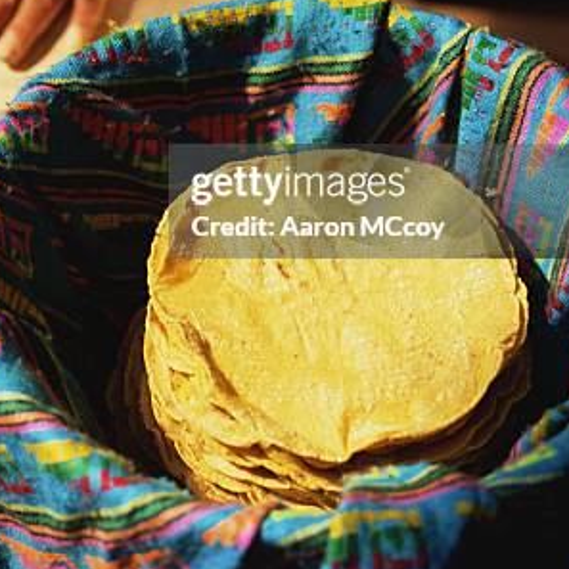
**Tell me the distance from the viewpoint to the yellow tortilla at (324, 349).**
The depth is 72.0 centimeters.

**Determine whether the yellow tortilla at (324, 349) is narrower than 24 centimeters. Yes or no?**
yes

